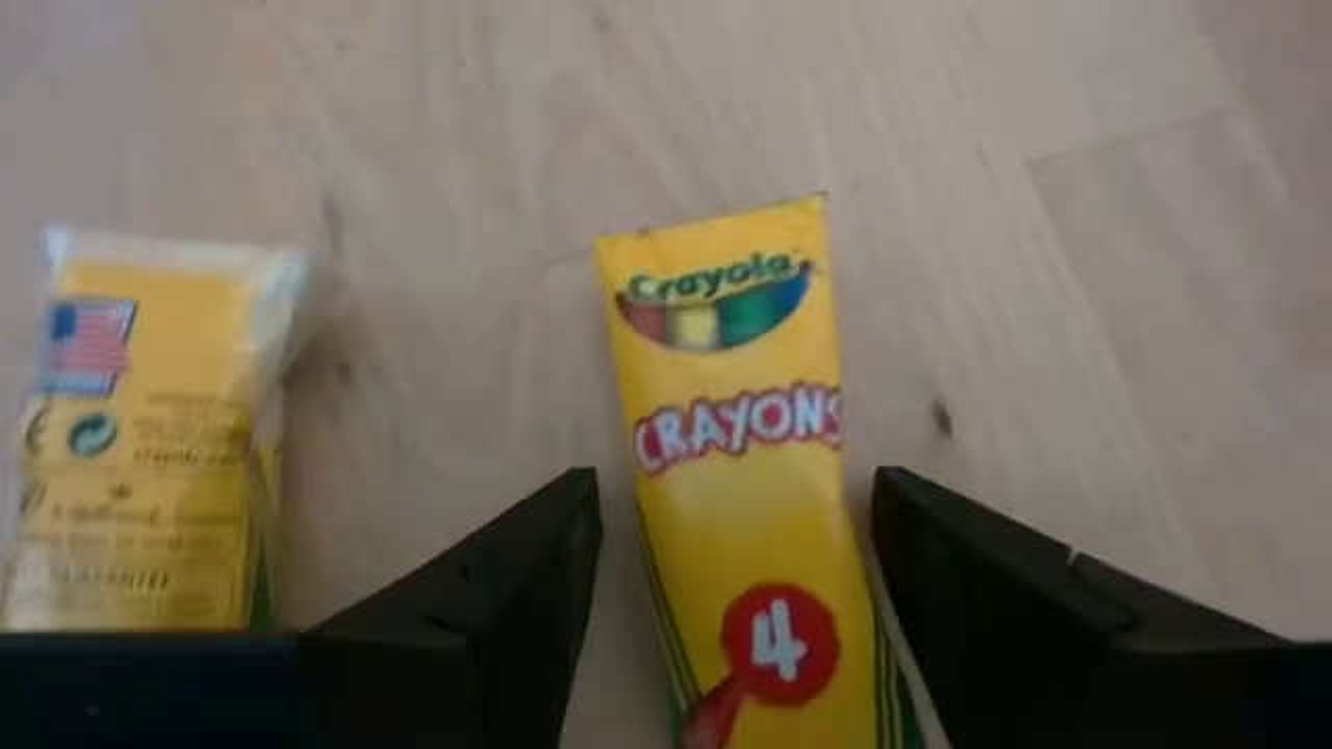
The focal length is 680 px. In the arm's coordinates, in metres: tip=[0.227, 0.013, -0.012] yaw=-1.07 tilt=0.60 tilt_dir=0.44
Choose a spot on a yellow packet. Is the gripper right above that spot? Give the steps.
Yellow packet: at (714, 283)
Spot straight below the gripper: (735, 494)
Error right in the image: about -0.005 m
Error up in the image: about 0.027 m
Image right, in the arm's axes = (cos(yaw), sin(yaw)) = (cos(-1.07), sin(-1.07)) = (0.480, -0.877)
Image up, in the arm's axes = (-sin(yaw), cos(yaw)) = (0.877, 0.480)
Move = error right * image right + error up * image up = -0.005 * (0.480, -0.877) + 0.027 * (0.877, 0.480) = (0.021, 0.017) m
Target = tip + move = (0.227, 0.013) + (0.021, 0.017) = (0.248, 0.030) m
Distance to move = sqrt(0.021^2 + 0.017^2) = 0.027 m
Lined up (within 0.02 m)? 0.027 >= 0.02, so no
